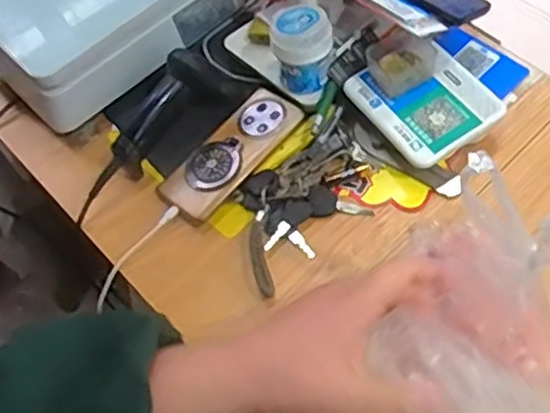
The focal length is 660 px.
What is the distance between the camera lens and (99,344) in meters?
0.391

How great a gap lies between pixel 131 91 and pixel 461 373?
1.660ft

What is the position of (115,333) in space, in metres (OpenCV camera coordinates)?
(-0.087, 0.070, 0.396)

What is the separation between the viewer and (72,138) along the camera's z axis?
2.490 feet

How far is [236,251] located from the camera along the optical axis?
2.166 feet

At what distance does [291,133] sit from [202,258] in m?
0.155

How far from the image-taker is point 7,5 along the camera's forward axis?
1141 mm

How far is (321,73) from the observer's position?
700mm

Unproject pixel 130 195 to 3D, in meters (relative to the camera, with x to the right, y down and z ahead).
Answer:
(-0.144, -0.013, 0.713)

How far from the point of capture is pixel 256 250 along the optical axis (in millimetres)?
632

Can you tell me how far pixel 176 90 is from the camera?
0.699 m

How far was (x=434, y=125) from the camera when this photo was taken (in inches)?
25.51

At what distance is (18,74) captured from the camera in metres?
0.729

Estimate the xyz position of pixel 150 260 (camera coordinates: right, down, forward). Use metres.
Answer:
(-0.117, 0.050, 0.673)
